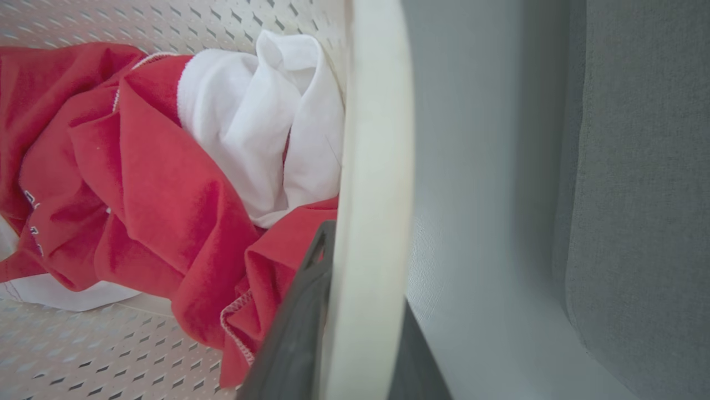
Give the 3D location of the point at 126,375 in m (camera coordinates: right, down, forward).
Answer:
(-0.127, 0.085, 0.142)

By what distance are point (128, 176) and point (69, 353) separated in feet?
0.390

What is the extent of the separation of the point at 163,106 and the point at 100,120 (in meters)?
0.032

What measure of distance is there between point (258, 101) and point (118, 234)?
11.4 centimetres

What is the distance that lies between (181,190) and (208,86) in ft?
0.169

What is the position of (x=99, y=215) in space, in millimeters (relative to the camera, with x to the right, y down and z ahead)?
(-157, -4, 158)

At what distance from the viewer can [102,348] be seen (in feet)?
0.514

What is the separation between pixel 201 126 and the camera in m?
0.130

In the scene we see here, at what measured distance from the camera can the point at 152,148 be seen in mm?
126

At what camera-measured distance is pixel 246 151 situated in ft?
0.441

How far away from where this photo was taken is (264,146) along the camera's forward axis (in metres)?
0.138

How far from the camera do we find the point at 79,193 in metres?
0.146

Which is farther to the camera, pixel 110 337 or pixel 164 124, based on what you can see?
pixel 110 337

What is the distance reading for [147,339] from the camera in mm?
170

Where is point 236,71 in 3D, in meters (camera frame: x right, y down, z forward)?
(-0.059, -0.074, 0.131)

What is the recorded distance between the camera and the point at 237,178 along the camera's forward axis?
0.141 metres

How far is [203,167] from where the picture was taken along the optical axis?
4.88 inches

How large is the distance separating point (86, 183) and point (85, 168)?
0.017 metres

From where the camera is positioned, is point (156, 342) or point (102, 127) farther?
point (156, 342)

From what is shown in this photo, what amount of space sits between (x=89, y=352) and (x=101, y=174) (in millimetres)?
109

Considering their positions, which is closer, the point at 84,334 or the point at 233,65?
the point at 233,65
